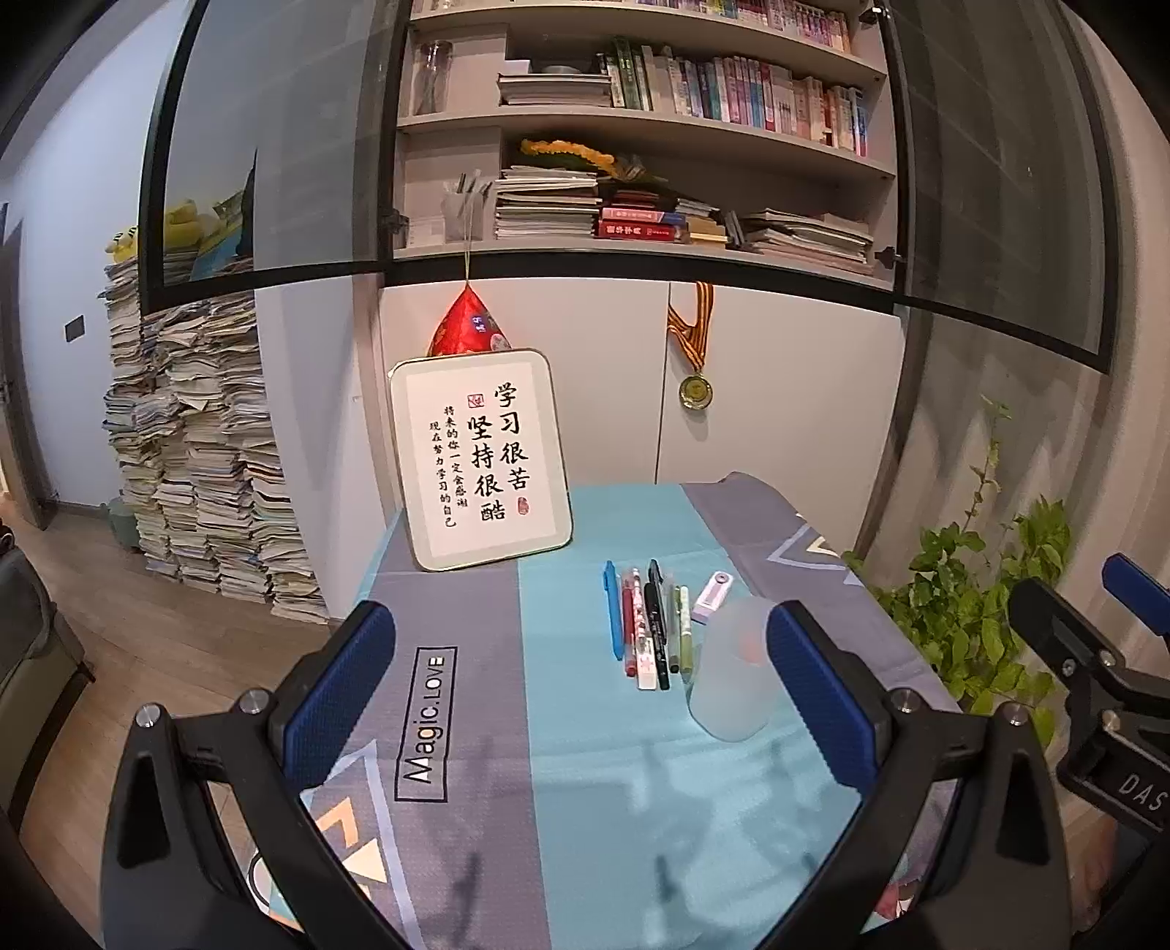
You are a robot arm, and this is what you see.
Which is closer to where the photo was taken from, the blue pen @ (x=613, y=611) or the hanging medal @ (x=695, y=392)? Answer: the blue pen
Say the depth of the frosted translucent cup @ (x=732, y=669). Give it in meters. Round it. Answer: 0.27 m
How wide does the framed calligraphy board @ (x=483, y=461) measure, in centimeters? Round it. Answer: 19 cm
